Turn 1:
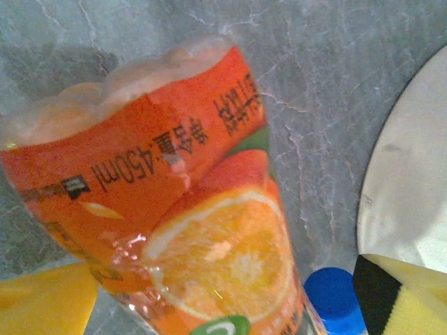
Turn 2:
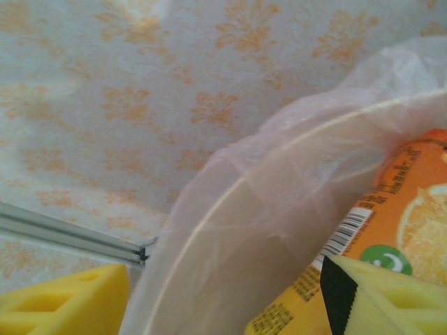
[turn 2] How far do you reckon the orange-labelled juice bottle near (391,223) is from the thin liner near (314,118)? 5.8 centimeters
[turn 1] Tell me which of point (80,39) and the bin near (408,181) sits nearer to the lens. point (80,39)
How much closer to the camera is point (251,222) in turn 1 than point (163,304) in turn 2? 7.5 centimeters
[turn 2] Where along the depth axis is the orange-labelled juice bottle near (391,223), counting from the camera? 10.5 centimeters
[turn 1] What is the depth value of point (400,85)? 16.8 centimeters
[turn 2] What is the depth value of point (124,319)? 14.1 centimeters
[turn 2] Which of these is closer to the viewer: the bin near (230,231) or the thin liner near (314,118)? the thin liner
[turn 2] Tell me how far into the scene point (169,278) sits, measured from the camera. 14.0 centimeters
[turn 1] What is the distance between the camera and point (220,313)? 6.6 centimeters
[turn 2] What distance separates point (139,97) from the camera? 27.9 centimeters
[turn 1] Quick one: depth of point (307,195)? 15.6 centimeters
